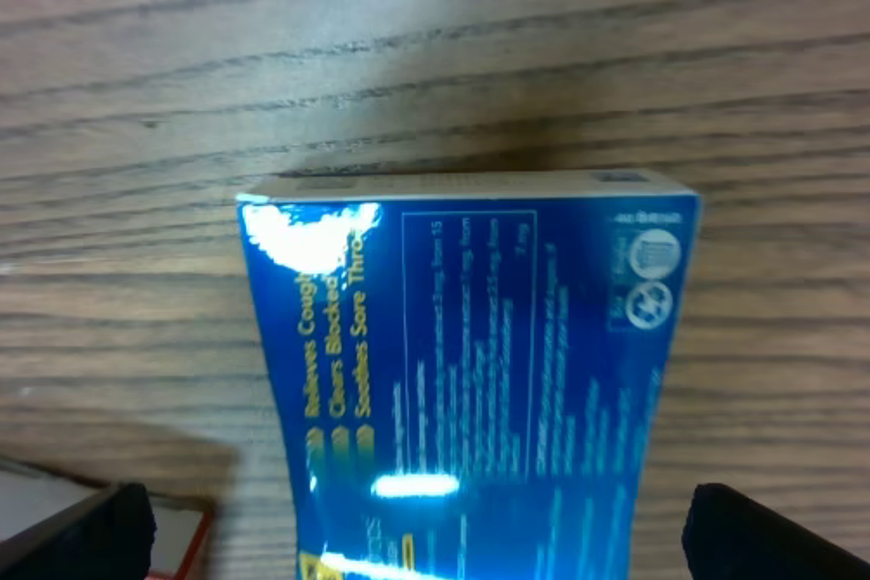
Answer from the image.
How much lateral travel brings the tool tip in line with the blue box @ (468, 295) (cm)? 1.0 cm right.
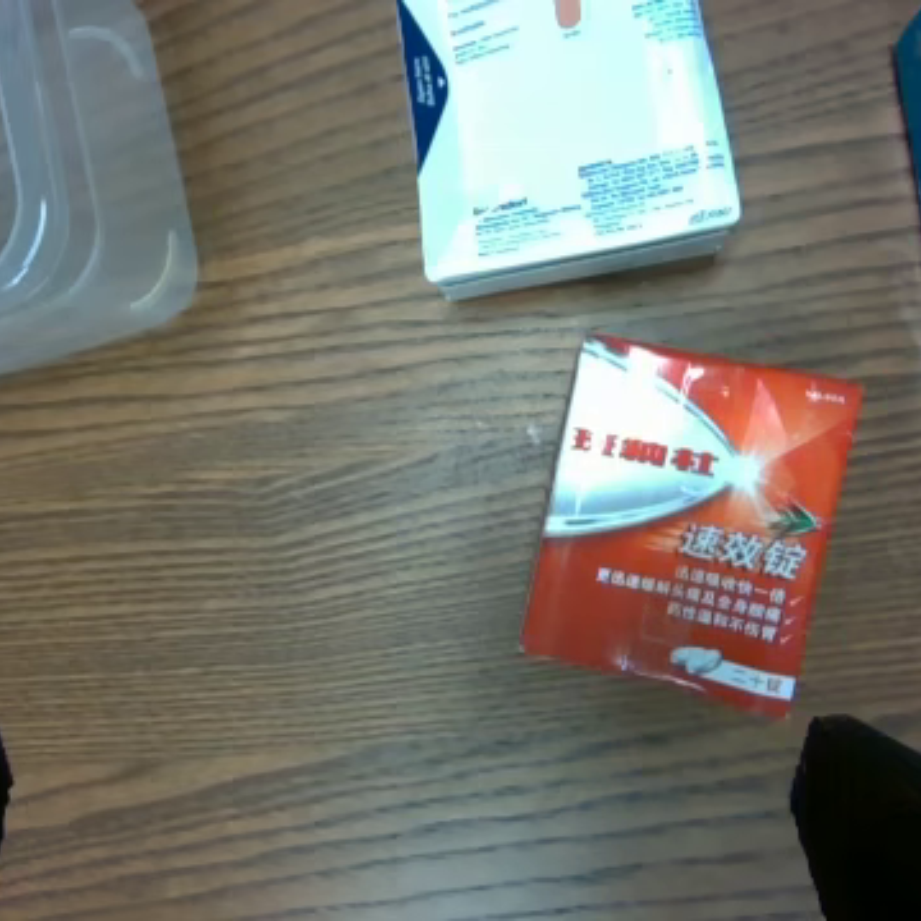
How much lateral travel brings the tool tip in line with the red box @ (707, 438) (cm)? 8.0 cm right.
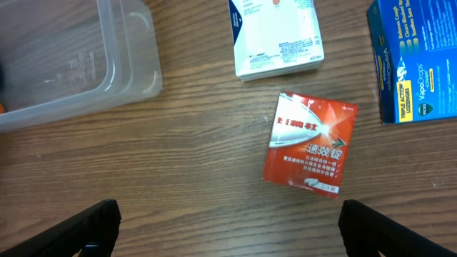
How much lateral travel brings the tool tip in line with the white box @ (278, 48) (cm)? 4.6 cm right.
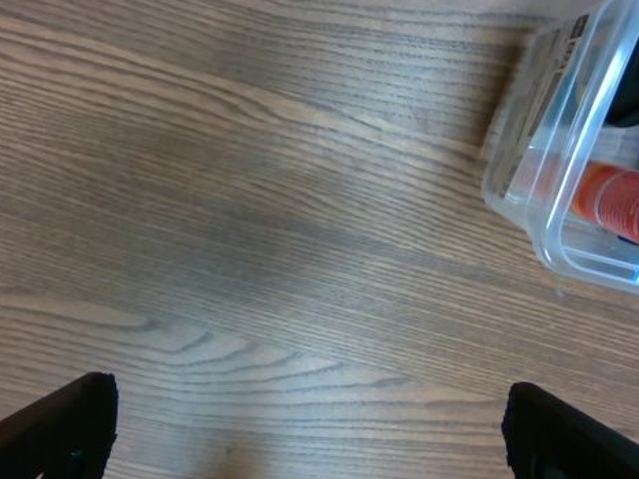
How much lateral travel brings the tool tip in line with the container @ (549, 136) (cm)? 10.8 cm right.
